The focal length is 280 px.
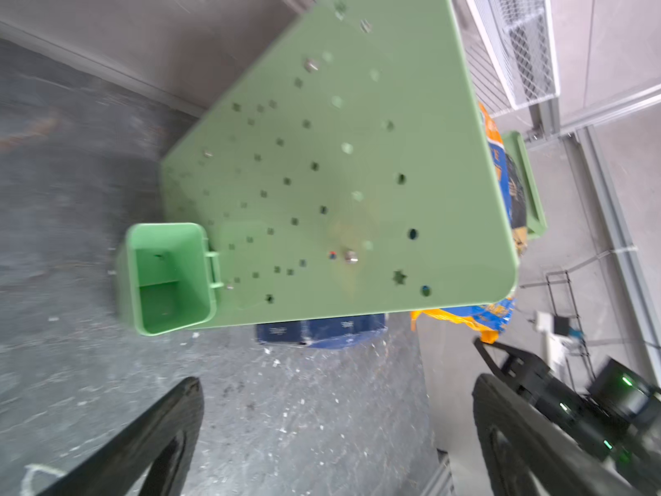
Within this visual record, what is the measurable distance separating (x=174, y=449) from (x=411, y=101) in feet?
0.555

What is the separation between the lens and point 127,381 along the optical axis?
0.997 ft

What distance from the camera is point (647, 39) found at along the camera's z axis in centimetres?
41.0

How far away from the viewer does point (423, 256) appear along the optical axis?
14.8 centimetres

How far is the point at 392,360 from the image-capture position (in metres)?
0.682

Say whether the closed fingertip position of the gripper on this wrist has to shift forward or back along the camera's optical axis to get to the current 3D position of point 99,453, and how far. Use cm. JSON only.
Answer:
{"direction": "back", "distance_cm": 3.3}

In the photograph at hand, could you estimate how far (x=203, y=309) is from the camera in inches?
10.85

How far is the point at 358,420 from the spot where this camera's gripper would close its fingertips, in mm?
531

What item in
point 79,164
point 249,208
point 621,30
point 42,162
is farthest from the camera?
point 621,30

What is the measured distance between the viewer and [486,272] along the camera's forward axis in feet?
0.422

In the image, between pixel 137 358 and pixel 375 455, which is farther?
pixel 375 455

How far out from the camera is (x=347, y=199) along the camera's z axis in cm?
17.9

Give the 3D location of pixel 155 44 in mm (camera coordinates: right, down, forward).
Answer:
(-211, -231, 333)

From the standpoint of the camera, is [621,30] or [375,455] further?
[375,455]

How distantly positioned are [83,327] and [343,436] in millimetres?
429

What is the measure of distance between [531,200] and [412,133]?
19.55 inches

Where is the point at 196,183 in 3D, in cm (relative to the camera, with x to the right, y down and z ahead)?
(-14.6, -6.7, 30.7)

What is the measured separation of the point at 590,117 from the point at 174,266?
2.796 feet

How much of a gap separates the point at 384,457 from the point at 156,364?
0.495m

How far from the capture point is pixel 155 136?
0.367m

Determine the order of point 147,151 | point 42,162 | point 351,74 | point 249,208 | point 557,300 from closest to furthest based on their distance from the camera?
point 351,74 → point 249,208 → point 42,162 → point 147,151 → point 557,300

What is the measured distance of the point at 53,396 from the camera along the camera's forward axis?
0.264 m

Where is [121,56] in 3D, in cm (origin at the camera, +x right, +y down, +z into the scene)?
(-25.9, -22.2, 34.3)

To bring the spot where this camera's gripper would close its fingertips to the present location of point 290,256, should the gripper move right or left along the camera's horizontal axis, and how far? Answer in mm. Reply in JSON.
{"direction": "left", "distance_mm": 33}

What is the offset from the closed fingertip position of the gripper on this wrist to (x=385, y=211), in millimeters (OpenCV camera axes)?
(30, -67, 66)

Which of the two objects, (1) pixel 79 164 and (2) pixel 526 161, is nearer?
(1) pixel 79 164

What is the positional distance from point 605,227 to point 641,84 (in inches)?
10.76
